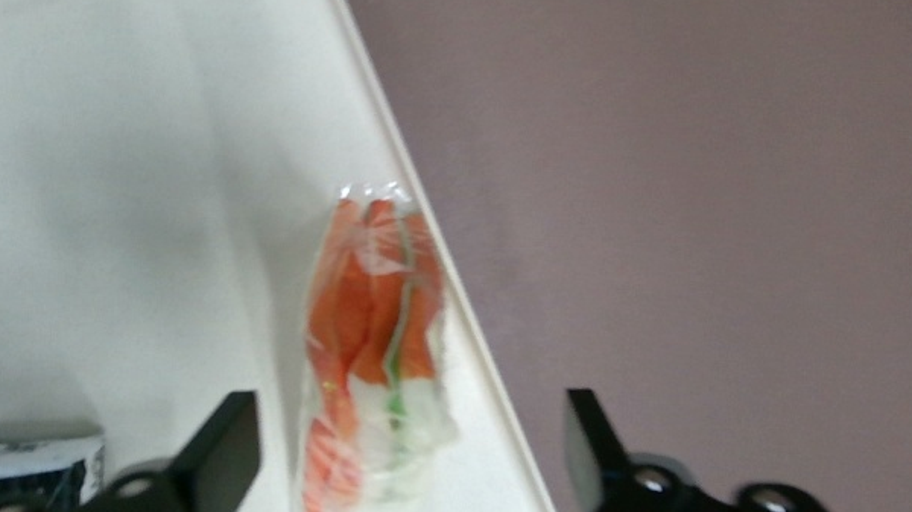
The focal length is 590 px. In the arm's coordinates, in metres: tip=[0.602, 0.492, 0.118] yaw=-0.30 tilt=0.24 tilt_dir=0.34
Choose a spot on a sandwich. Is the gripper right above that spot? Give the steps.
Sandwich: pixel (373, 351)
Going straight down, the gripper lands at: (406, 373)
Offset right in the image ≈ -0.010 m
Offset up in the image ≈ 0.007 m
Image right, in the arm's axes = (cos(yaw), sin(yaw)) = (cos(-0.30), sin(-0.30)) = (0.955, -0.296)
Image up, in the arm's axes = (-sin(yaw), cos(yaw)) = (0.296, 0.955)
Move = offset right × image right + offset up × image up = -0.010 × (0.955, -0.296) + 0.007 × (0.296, 0.955) = (-0.007, 0.010) m
New position = tip + move = (0.602, 0.492) + (-0.007, 0.010) = (0.595, 0.502) m
Length of the move = √((-0.007)² + 0.010²) = 0.012 m
Lined up (within 0.02 m)? 0.012 < 0.02, so yes
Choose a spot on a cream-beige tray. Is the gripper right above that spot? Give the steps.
Cream-beige tray: pixel (113, 139)
Going straight down, the gripper lands at: (406, 373)
Offset right in the image ≈ -0.117 m
Offset up in the image ≈ 0.083 m
Image right, in the arm's axes = (cos(yaw), sin(yaw)) = (cos(-0.30), sin(-0.30)) = (0.955, -0.296)
Image up, in the arm's axes = (-sin(yaw), cos(yaw)) = (0.296, 0.955)
Move = offset right × image right + offset up × image up = -0.117 × (0.955, -0.296) + 0.083 × (0.296, 0.955) = (-0.087, 0.114) m
New position = tip + move = (0.602, 0.492) + (-0.087, 0.114) = (0.515, 0.606) m
Length of the move = √((-0.087)² + 0.114²) = 0.143 m
Lined up (within 0.02 m)? 0.143 ≥ 0.02, so no
